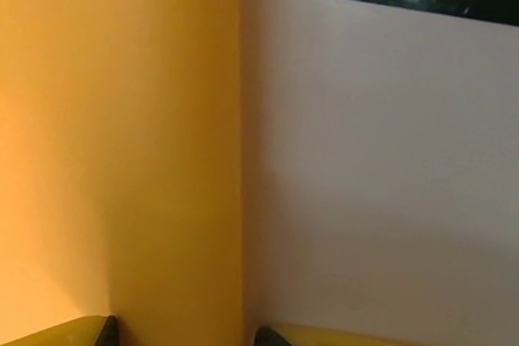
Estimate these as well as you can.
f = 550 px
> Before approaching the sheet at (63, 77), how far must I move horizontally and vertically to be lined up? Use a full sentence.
To center the sheet at (63, 77) on the tool axis, the gripper moves 2.1 centimeters to the left and 4.3 centimeters up.
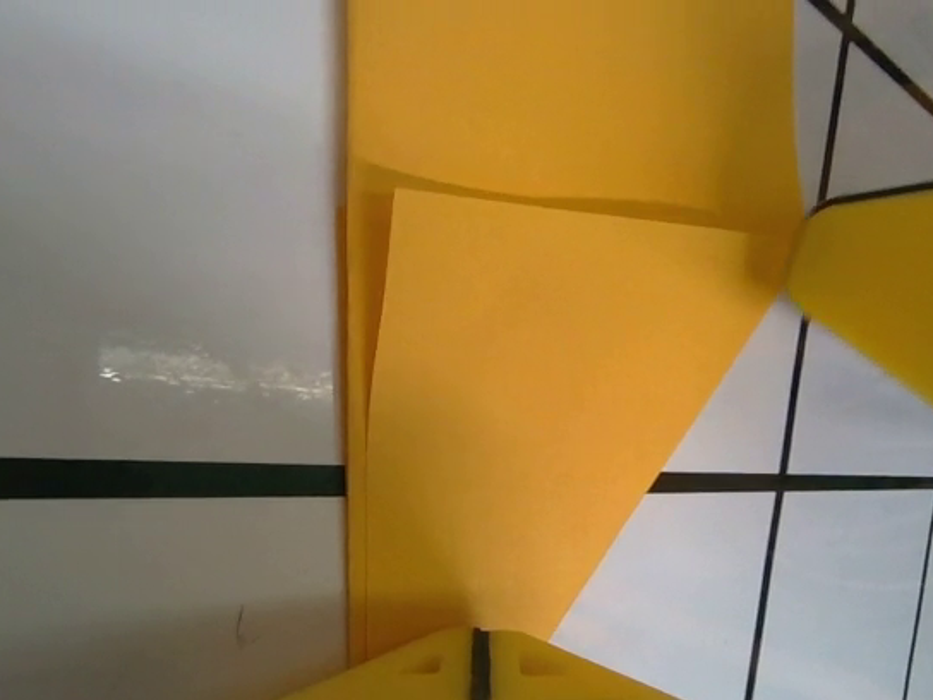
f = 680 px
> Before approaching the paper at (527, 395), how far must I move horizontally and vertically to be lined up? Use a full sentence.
To center the paper at (527, 395) on the tool axis, the gripper moves 0.7 centimeters to the right and 3.0 centimeters up.
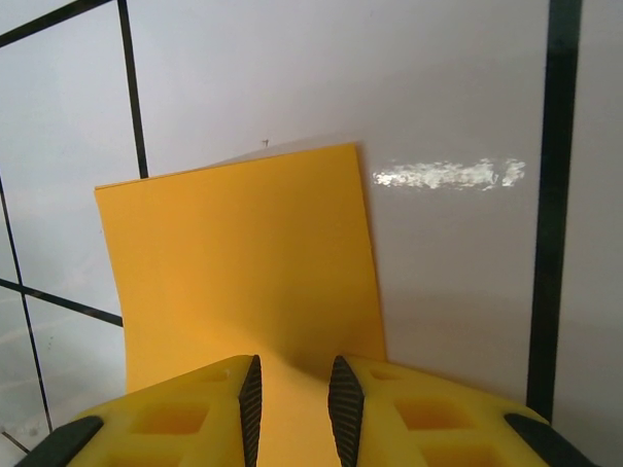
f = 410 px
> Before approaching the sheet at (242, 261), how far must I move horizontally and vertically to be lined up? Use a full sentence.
To center the sheet at (242, 261) on the tool axis, the gripper moves 1.5 centimeters to the left and 1.9 centimeters up.
